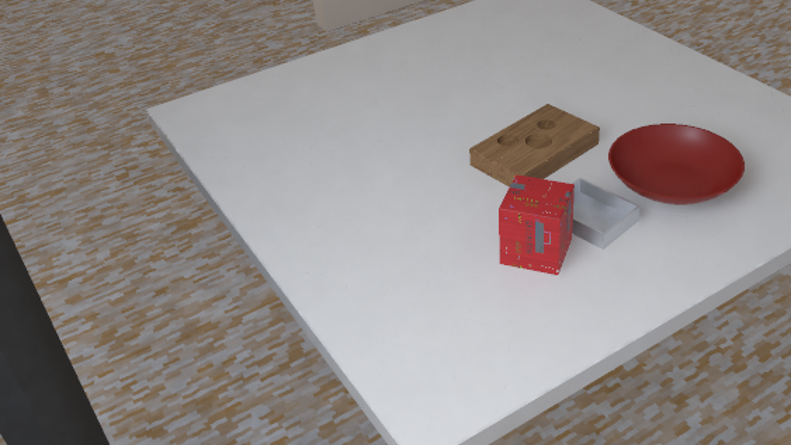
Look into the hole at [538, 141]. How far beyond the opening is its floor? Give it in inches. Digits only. 0.4
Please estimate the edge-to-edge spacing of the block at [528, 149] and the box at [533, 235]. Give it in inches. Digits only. 2.8
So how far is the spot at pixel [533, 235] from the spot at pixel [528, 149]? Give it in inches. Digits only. 8.1
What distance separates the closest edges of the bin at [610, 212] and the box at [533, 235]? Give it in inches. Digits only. 0.3
